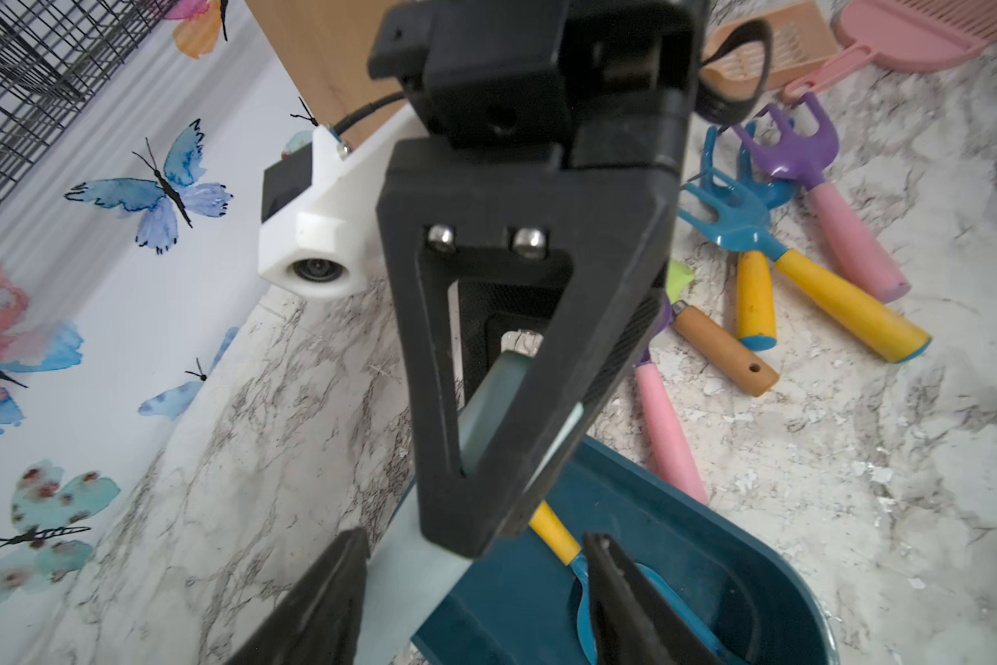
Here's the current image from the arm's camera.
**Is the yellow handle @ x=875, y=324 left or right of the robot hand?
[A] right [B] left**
A

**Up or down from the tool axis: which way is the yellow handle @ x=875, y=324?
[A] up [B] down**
B

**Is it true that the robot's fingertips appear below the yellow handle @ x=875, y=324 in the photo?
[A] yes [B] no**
A

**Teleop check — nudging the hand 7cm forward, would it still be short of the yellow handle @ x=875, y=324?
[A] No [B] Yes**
B

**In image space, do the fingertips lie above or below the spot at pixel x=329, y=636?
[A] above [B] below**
A

